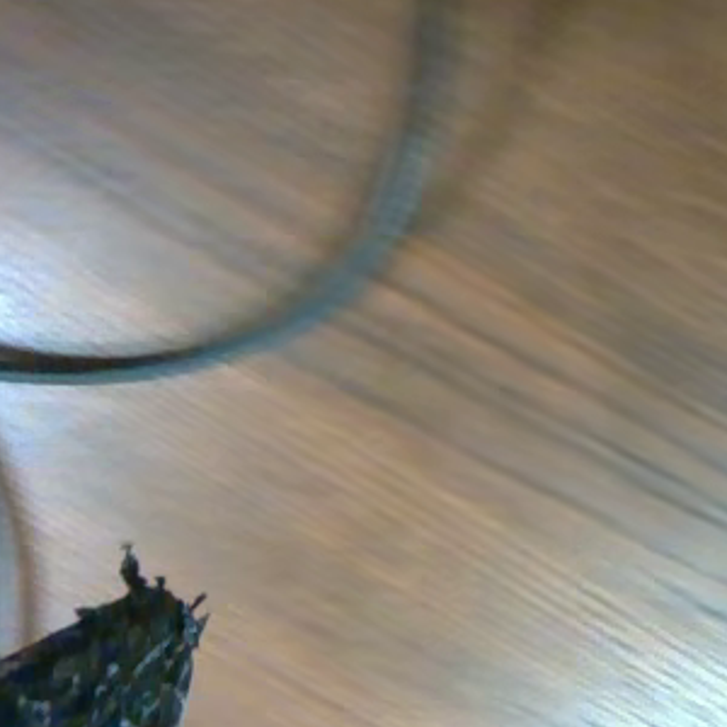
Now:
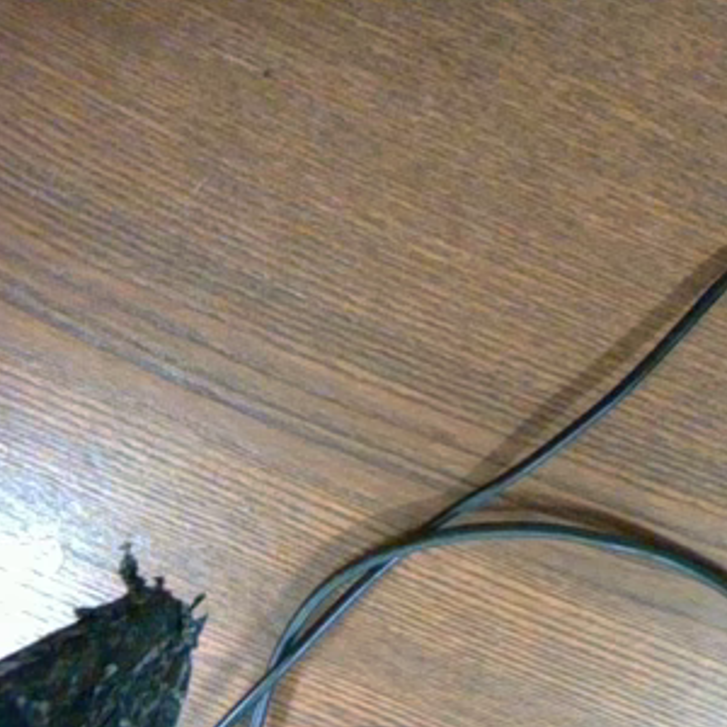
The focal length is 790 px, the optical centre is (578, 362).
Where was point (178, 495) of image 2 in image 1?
out of view
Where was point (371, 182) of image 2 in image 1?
out of view
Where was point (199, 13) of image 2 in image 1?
out of view
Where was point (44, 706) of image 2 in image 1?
on the gripper
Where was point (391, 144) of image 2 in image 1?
out of view
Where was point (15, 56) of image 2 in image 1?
out of view
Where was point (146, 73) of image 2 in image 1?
out of view
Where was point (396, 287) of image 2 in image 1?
out of view
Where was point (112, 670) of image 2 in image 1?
on the gripper
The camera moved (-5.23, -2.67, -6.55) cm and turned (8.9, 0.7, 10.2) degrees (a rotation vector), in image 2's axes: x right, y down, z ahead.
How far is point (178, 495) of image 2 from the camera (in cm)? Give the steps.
Match in image 1: out of view, so can't triangulate
Depth ≈ 20.4 cm
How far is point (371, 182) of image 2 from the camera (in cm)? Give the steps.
Match in image 1: out of view, so can't triangulate
Depth ≈ 19.8 cm
